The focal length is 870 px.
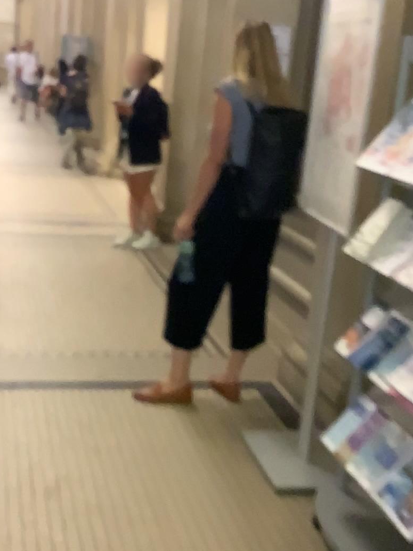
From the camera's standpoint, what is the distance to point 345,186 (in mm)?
2940

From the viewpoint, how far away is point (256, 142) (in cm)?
361

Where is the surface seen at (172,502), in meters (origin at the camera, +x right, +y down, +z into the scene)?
(-0.12, 0.78, 2.97)

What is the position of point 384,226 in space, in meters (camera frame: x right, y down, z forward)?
(0.54, -0.15, 2.67)

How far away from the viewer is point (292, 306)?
470 centimetres

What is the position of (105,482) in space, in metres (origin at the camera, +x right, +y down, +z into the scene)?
(-0.36, 0.74, 3.07)

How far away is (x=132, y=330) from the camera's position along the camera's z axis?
4.83 m

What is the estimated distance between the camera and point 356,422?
2810 millimetres

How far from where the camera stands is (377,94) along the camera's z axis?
2957 millimetres

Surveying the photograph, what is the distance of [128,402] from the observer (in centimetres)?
382

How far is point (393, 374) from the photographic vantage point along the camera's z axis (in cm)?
235

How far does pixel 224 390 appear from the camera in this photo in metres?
3.97
